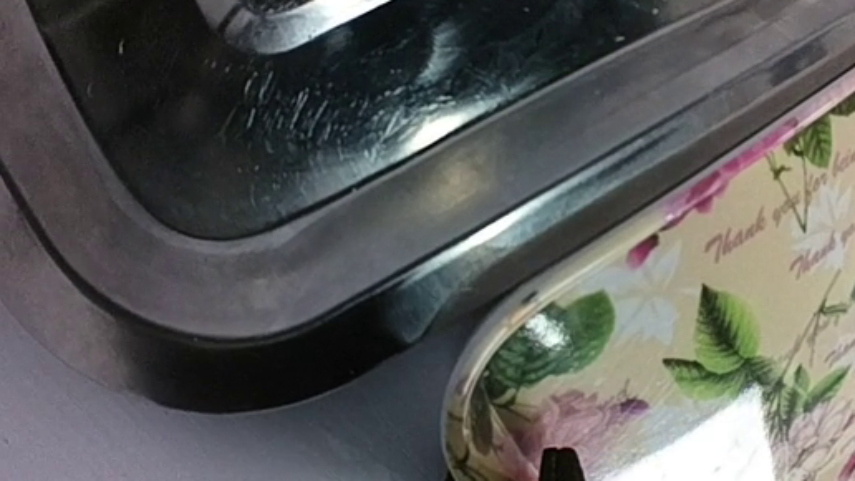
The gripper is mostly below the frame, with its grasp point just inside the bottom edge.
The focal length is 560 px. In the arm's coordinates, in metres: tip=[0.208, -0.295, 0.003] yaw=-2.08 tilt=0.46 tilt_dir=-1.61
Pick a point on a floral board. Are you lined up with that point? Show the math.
Floral board: pixel (714, 352)
Going straight down, the gripper lands at: (516, 479)
Offset right in the picture ≈ 0.044 m
Offset up in the picture ≈ 0.015 m
Picture right, in the arm's axes = (cos(yaw), sin(yaw)) = (cos(-2.08), sin(-2.08)) = (-0.487, -0.873)
Picture up, in the arm's axes = (-sin(yaw), cos(yaw)) = (0.873, -0.487)
Move = offset right * picture right + offset up * picture up = 0.044 * (-0.487, -0.873) + 0.015 * (0.873, -0.487) = (-0.008, -0.046) m
Goal = tip + move = (0.208, -0.295) + (-0.008, -0.046) = (0.200, -0.341) m
Length of the move = sqrt((-0.008)^2 + (-0.046)^2) = 0.047 m
Lined up (within 0.02 m)? 0.047 >= 0.02, so no
